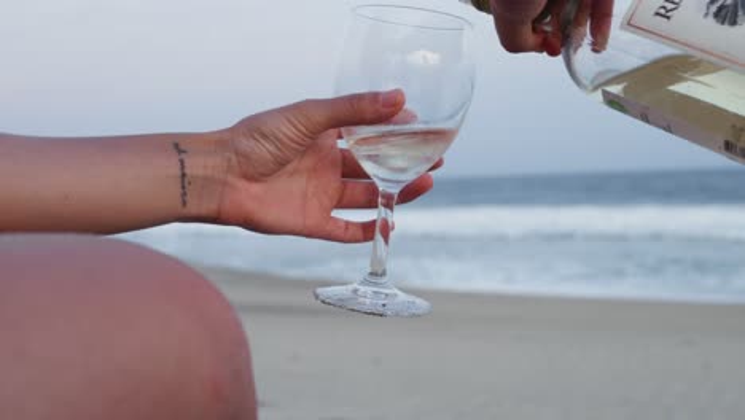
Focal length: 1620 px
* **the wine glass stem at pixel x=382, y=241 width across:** 9 mm.
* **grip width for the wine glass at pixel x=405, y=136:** 73 mm.
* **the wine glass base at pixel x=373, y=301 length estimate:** 68 mm.
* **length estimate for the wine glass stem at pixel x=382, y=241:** 59 mm.
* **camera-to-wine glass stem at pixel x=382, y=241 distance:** 991 mm.
